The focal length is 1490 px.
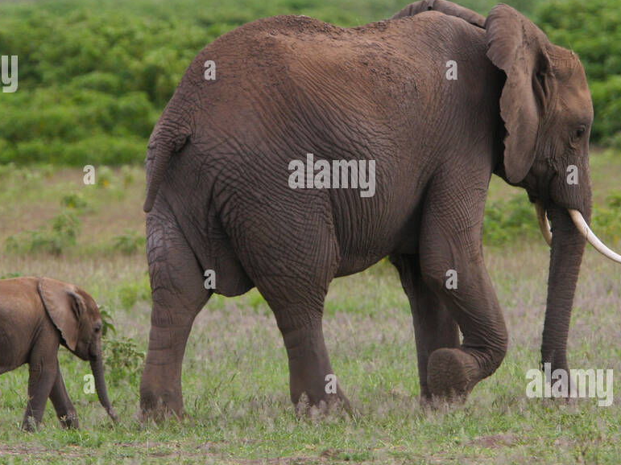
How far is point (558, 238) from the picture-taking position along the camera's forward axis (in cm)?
1075

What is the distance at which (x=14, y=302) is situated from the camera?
9691 mm

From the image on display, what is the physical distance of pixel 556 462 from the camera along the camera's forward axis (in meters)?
7.84

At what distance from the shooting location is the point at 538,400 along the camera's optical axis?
10.0 metres

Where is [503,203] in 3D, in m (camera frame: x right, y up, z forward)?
(2.35, 0.36, 18.01)

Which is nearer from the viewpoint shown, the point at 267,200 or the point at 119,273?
the point at 267,200

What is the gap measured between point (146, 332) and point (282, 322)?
359cm

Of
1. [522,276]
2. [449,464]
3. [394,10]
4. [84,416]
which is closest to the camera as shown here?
[449,464]

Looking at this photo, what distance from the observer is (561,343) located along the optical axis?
10.5m

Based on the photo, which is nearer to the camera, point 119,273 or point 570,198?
point 570,198

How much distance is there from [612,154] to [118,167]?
8.13 metres

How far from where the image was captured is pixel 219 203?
363 inches

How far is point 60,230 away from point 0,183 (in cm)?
526

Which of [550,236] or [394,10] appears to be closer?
[550,236]

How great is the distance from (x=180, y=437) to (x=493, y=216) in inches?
362

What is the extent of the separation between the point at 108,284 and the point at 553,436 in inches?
299

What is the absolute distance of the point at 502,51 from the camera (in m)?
9.79

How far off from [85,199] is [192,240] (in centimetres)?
1162

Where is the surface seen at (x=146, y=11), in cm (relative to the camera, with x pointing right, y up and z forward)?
(-445, 602, 4043)

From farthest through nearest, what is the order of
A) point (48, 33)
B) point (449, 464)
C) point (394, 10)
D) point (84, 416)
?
point (394, 10) > point (48, 33) > point (84, 416) > point (449, 464)

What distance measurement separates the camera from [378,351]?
1233 cm

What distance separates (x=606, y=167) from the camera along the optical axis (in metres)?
22.1

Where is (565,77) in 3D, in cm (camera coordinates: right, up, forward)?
(181, 110, 1049)
